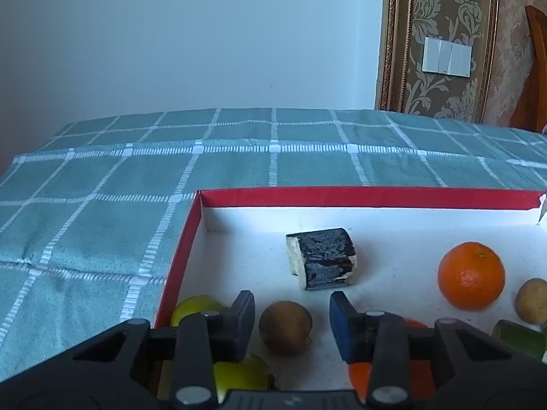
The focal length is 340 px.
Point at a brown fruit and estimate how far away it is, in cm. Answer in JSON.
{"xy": [285, 327], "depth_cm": 15.4}
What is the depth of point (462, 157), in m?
0.395
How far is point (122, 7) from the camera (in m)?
0.529
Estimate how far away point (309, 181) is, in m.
0.323
